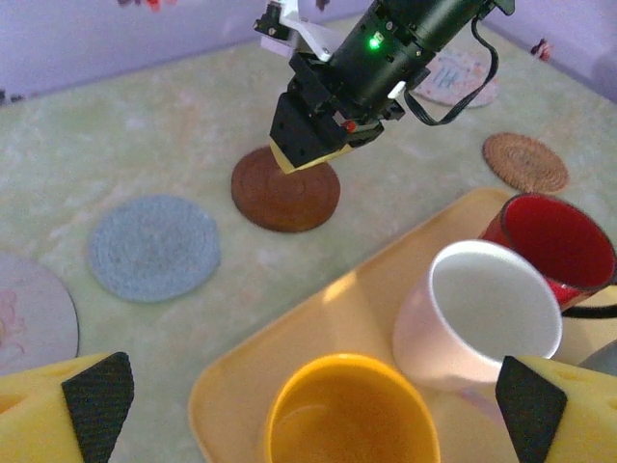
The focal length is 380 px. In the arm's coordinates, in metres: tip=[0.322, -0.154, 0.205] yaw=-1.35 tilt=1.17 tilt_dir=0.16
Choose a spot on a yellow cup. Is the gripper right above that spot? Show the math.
Yellow cup: at (352, 415)
Where the gripper would land: (273, 450)
Gap right in the picture ≈ 0.050 m
Gap up in the picture ≈ 0.021 m
Picture right, in the arm's axes = (cos(yaw), sin(yaw)) = (cos(-1.35), sin(-1.35)) = (0.219, -0.976)
Picture up, in the arm's axes = (-sin(yaw), cos(yaw)) = (0.976, 0.219)
Move = gap right × picture right + gap up × picture up = 0.050 × (0.219, -0.976) + 0.021 × (0.976, 0.219) = (0.031, -0.044) m
Goal = tip + move = (0.322, -0.154) + (0.031, -0.044) = (0.353, -0.198) m
Length of the move = √(0.031² + (-0.044)²) = 0.054 m
Lined up (within 0.02 m)? 0.054 ≥ 0.02, so no
